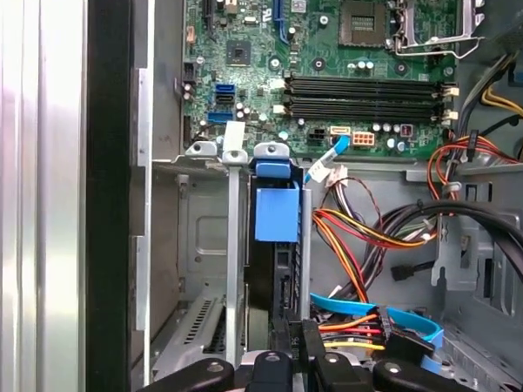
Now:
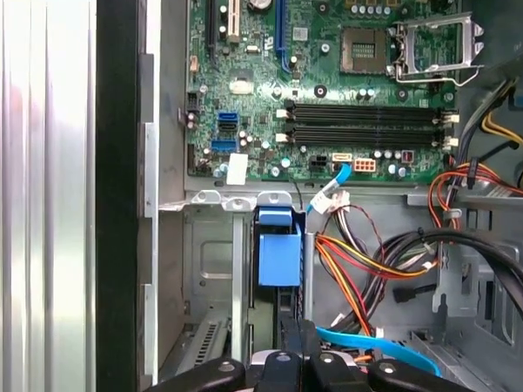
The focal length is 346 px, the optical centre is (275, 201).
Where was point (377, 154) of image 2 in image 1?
[376, 128]
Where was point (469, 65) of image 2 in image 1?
[469, 37]
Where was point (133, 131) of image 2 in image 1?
[126, 77]
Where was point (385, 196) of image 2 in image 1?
[384, 172]
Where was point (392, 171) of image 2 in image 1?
[390, 145]
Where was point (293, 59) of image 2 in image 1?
[291, 30]
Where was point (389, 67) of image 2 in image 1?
[388, 40]
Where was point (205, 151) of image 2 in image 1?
[202, 123]
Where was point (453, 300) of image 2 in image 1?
[452, 273]
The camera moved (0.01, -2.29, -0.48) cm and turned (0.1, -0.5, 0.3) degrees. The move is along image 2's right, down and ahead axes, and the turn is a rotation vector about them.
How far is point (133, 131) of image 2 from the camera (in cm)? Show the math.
In image 1: (126, 77)
Lens distortion: small
Without the rotation = (126, 77) rotated by (-0.1, 0.5, -0.3) degrees = (129, 79)
Shift in y = 79 - 131 = -52 px
Pixels from centre = 79 - 201 = -122 px
Depth = (focal length · move down - pixels from centre · move ahead) / shift = (346 · (-2.29) - (-122) · (-0.48)) / (-52) = (-792.34 - 58.56) / (-52) = -850.9 / (-52) = 16.4 cm
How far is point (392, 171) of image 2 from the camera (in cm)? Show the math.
In image 1: (390, 145)
Lens distortion: small
Without the rotation = (390, 145) rotated by (-0.1, 0.5, -0.3) degrees = (393, 145)
Shift in y = 145 - 171 = -26 px
Pixels from centre = 145 - 201 = -56 px
Depth = (focal length · move down - pixels from centre · move ahead) / shift = (346 · (-2.29) - (-56) · (-0.48)) / (-26) = (-792.34 - 26.88) / (-26) = -819.22 / (-26) = 31.5 cm
